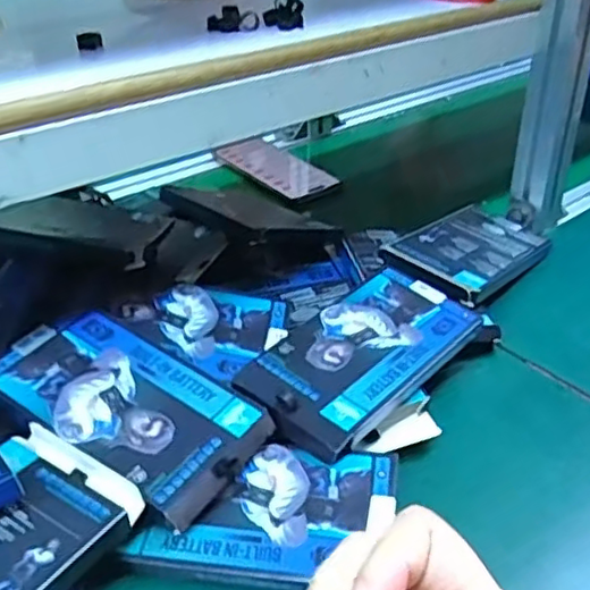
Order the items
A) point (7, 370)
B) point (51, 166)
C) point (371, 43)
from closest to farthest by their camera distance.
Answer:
point (51, 166)
point (7, 370)
point (371, 43)

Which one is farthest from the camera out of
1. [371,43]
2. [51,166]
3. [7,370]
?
[371,43]

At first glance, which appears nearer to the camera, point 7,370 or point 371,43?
point 7,370

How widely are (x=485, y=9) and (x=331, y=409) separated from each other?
36.6 centimetres

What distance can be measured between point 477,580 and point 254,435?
25.4 centimetres

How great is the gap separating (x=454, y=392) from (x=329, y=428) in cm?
13.4

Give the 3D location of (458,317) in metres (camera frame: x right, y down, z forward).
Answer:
(0.127, 0.017, 0.549)

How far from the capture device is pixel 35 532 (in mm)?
384

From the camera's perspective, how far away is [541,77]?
673 millimetres

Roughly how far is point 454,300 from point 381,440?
0.146 m

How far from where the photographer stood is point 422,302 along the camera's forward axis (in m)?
0.557

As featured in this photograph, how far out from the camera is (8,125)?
0.397 metres

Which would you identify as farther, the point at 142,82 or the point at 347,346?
the point at 347,346

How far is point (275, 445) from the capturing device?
46.7 cm

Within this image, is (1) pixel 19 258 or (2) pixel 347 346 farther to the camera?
(1) pixel 19 258

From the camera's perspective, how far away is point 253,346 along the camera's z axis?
1.747 ft

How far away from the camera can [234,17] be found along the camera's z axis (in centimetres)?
52.3

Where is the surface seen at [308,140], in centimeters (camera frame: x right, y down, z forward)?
(1.8, -20.5, 96.9)

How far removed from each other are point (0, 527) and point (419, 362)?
287 millimetres

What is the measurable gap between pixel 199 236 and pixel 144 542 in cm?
32.7

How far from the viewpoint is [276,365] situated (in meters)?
0.498

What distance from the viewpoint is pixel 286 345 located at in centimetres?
51.6

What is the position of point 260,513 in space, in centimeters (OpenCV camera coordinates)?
(-2.1, 13.2, 42.7)
